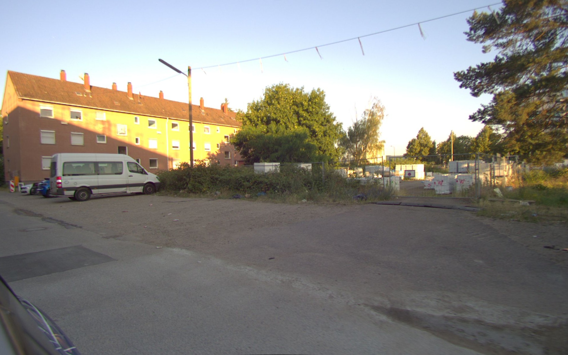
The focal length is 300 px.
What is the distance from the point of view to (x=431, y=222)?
294 inches

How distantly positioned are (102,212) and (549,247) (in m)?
13.2

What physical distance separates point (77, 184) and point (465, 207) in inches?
761

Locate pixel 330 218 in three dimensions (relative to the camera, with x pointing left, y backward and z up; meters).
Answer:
(-1.48, -8.56, -1.18)

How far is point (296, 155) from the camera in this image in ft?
81.7

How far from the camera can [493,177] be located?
17793mm

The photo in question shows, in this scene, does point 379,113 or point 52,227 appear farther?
point 379,113

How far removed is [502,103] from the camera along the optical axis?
17.7 metres

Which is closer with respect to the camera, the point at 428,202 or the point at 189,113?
the point at 428,202

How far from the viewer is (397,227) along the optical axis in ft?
23.2

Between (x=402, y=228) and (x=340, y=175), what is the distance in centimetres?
940

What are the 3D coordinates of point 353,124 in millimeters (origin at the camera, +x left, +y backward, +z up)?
(-12050, -48260, 8329)

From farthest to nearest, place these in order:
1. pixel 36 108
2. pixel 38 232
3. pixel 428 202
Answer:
pixel 36 108, pixel 428 202, pixel 38 232

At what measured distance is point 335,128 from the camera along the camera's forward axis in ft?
108

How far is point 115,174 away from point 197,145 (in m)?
30.2

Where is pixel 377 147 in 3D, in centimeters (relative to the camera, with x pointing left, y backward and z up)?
(-1674, -5046, 486)

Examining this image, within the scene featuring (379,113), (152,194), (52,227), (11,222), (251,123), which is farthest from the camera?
(379,113)

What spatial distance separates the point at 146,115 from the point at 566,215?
1707 inches

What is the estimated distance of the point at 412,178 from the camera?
4250cm

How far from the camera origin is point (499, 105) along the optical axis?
686 inches

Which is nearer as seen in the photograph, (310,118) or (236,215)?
(236,215)

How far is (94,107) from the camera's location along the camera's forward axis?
36066 millimetres

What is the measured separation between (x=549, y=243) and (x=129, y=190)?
19.9 m
